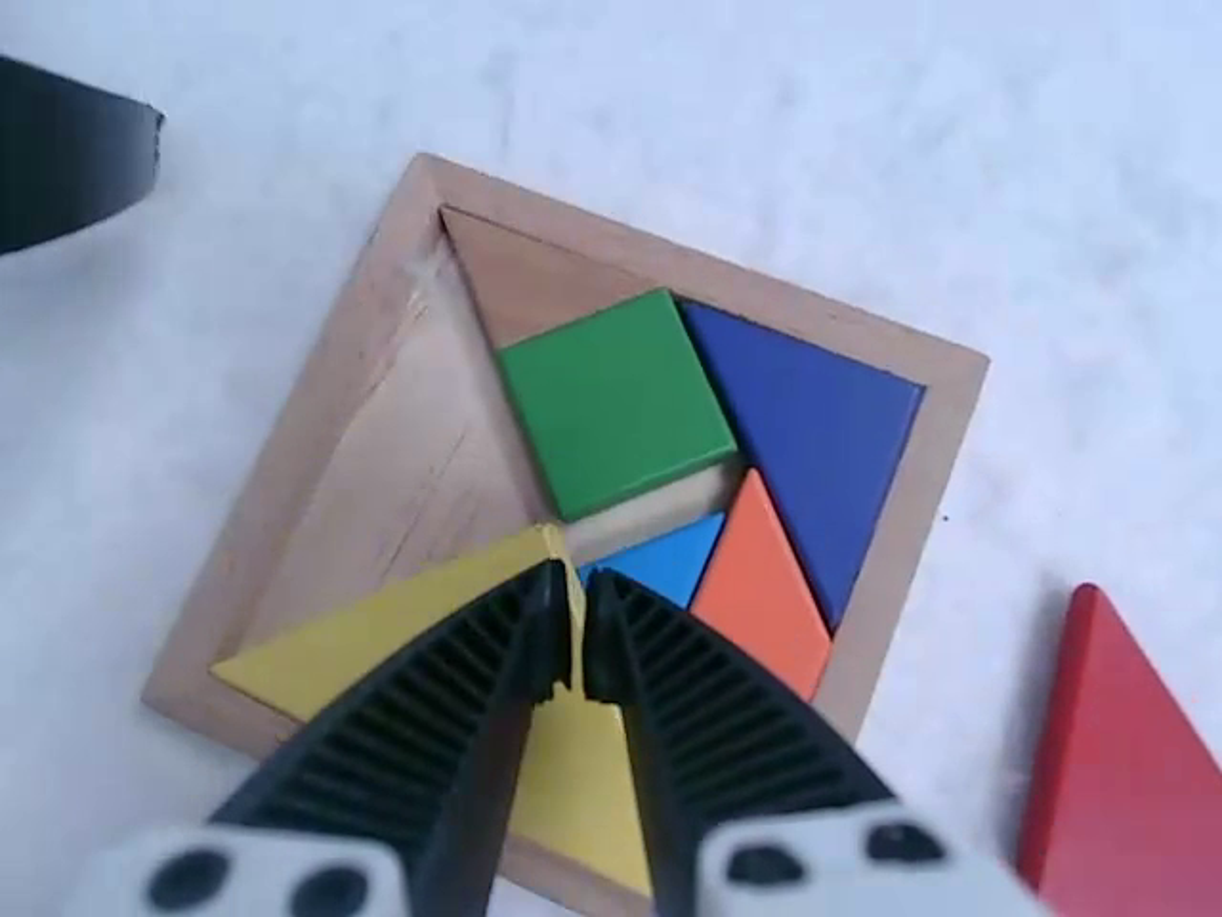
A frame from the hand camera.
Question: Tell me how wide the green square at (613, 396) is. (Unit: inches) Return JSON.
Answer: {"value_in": 1.4}

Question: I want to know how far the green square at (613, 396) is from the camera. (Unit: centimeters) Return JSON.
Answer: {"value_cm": 16.1}

